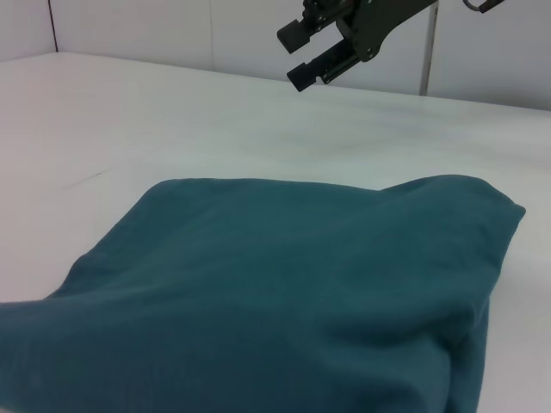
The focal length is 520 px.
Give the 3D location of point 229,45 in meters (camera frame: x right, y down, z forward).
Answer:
(-0.071, -0.291, 0.926)

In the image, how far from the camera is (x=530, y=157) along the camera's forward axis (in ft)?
1.797

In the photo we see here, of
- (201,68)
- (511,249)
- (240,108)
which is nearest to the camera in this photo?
(511,249)

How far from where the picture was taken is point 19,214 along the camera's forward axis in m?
0.424

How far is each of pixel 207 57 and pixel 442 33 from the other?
0.411 metres

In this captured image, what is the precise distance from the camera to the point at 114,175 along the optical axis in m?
0.503

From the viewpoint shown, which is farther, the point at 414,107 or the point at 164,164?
the point at 414,107

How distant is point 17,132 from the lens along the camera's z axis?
61.8cm

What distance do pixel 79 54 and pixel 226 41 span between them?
1.126 ft

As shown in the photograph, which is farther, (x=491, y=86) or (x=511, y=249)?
(x=491, y=86)

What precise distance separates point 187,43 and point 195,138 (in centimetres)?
42.8

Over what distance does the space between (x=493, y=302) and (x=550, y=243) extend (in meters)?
0.099

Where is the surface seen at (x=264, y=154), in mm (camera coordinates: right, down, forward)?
(-6, -60, 557)

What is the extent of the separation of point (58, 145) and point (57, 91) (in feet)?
0.875

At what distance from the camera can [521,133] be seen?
2.029 ft

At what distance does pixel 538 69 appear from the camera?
723 mm

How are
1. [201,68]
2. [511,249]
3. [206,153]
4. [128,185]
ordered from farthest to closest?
[201,68] → [206,153] → [128,185] → [511,249]

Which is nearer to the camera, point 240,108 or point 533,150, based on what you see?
point 533,150

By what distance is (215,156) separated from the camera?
21.82 inches

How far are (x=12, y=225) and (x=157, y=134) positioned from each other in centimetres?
24.3

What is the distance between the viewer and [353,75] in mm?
841

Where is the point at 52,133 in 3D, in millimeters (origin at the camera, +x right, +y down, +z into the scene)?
(-253, -90, 615)

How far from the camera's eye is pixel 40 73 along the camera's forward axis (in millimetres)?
914
